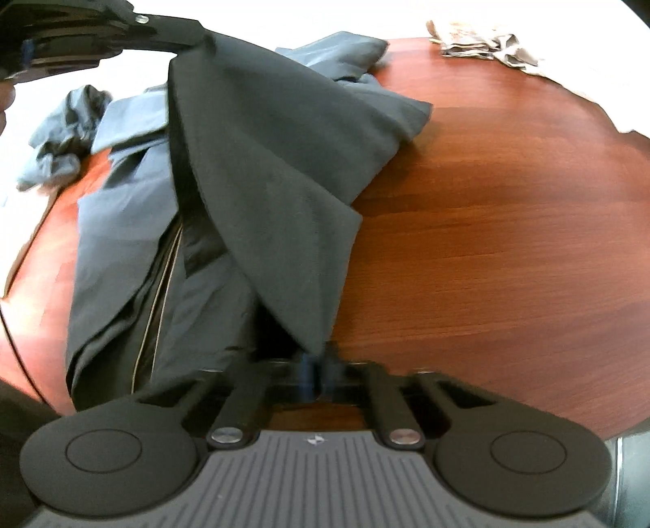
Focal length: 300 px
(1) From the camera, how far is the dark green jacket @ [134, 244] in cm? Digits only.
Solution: 27.2
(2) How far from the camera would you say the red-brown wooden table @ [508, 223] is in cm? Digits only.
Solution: 20.5
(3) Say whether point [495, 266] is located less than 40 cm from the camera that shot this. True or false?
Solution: True
